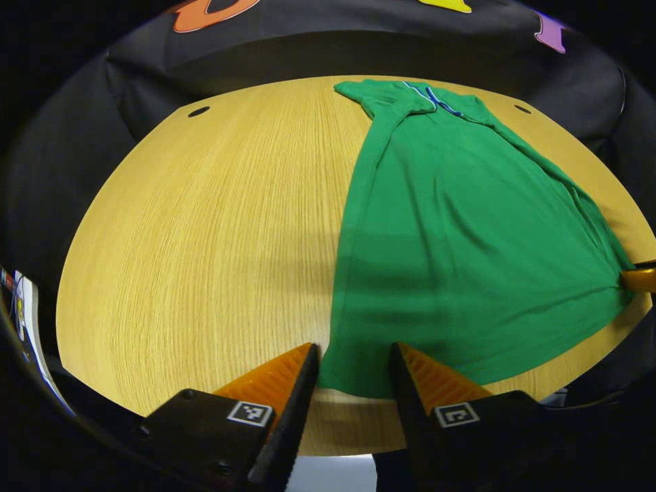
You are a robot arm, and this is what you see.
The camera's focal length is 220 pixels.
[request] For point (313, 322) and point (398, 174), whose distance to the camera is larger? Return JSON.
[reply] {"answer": "point (398, 174)"}
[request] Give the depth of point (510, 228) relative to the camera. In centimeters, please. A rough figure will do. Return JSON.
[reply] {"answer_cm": 15}
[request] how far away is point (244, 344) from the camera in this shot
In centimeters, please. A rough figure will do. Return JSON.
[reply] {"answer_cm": 13}
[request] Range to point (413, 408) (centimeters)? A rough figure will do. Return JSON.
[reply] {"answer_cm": 7}
